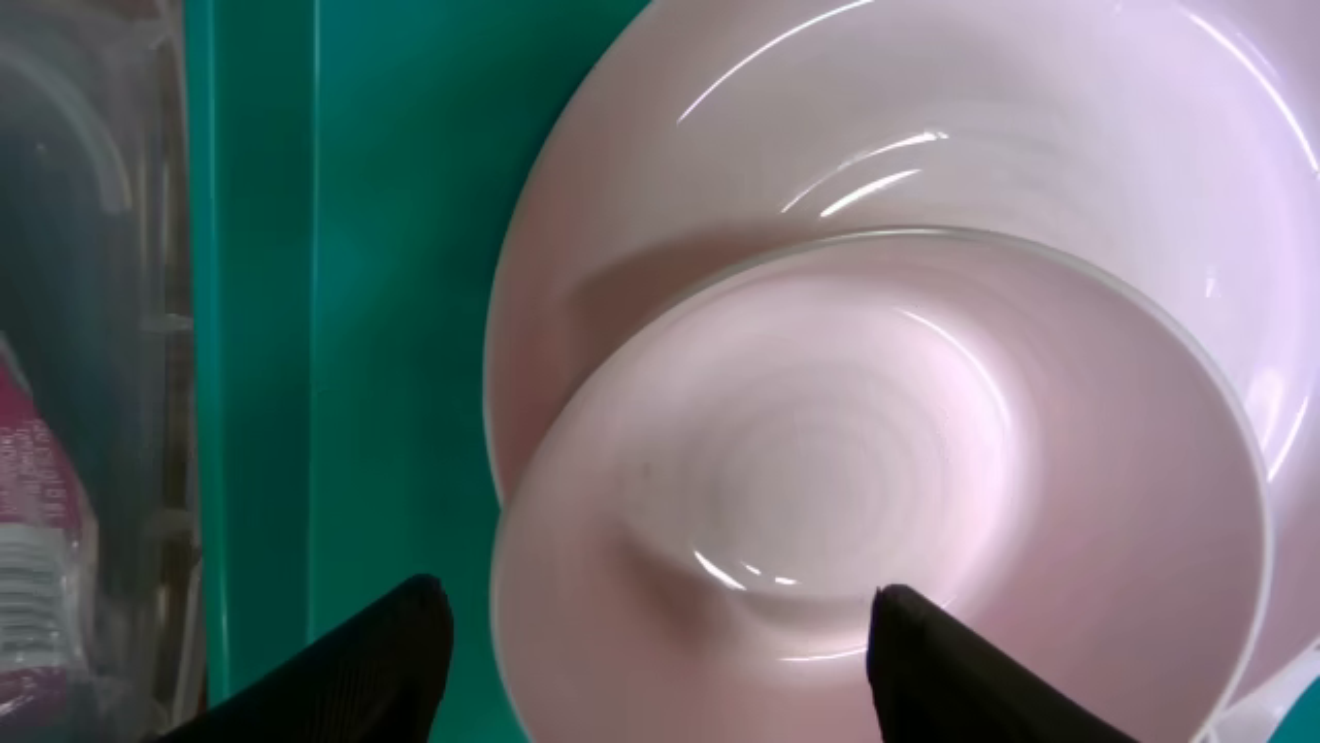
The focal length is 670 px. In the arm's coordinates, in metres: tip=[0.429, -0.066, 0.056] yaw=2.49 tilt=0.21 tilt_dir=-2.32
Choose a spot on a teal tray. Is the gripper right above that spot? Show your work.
Teal tray: pixel (374, 110)
Spot straight below the gripper: (652, 480)
Gap right in the picture ≈ -0.056 m
Gap up in the picture ≈ 0.073 m
Picture right, in the arm's axes = (cos(yaw), sin(yaw)) = (cos(2.49), sin(2.49)) = (-0.795, 0.606)
Picture up, in the arm's axes = (-sin(yaw), cos(yaw)) = (-0.606, -0.795)
Move = gap right × picture right + gap up × picture up = -0.056 × (-0.795, 0.606) + 0.073 × (-0.606, -0.795) = (0.000, -0.092) m
Goal = tip + move = (0.429, -0.066) + (0.000, -0.092) = (0.429, -0.158) m
Distance to move = √(0.000² + (-0.092)²) = 0.092 m
Lined up (within 0.02 m)? 0.092 ≥ 0.02, so no
